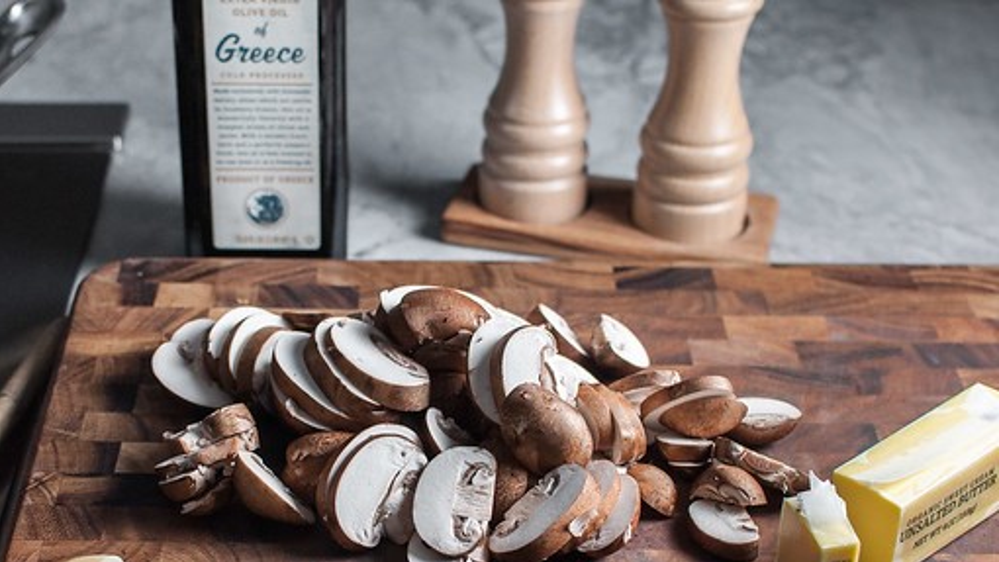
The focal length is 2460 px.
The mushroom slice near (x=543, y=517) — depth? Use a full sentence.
From the look of it, the mushroom slice near (x=543, y=517) is 99.7 centimeters from the camera.
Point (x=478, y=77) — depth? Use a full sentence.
From the look of it, point (x=478, y=77) is 151.6 centimeters from the camera.
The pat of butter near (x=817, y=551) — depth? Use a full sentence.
From the look of it, the pat of butter near (x=817, y=551) is 96.5 centimeters from the camera.
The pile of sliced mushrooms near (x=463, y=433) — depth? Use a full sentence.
From the look of it, the pile of sliced mushrooms near (x=463, y=433) is 105.6 centimeters from the camera.
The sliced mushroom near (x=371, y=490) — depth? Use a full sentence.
From the look of it, the sliced mushroom near (x=371, y=490) is 101.8 centimeters from the camera.
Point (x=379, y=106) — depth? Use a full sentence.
From the look of it, point (x=379, y=106) is 147.8 centimeters from the camera.
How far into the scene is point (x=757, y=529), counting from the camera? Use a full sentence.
Measured from the camera, point (x=757, y=529) is 102.5 centimeters away.
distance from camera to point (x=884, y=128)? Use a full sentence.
The distance from the camera to point (x=884, y=128) comes out to 146.6 centimeters.
